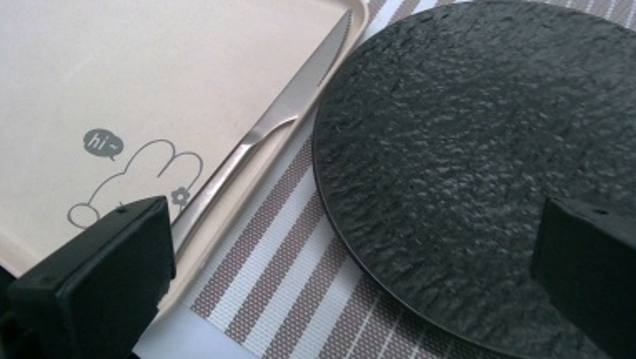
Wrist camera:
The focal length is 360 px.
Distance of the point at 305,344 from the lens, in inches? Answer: 6.7
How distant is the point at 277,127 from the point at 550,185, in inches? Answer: 6.1
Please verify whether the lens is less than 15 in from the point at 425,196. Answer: yes
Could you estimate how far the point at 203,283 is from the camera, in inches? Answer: 7.4
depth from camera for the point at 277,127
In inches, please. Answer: 9.0
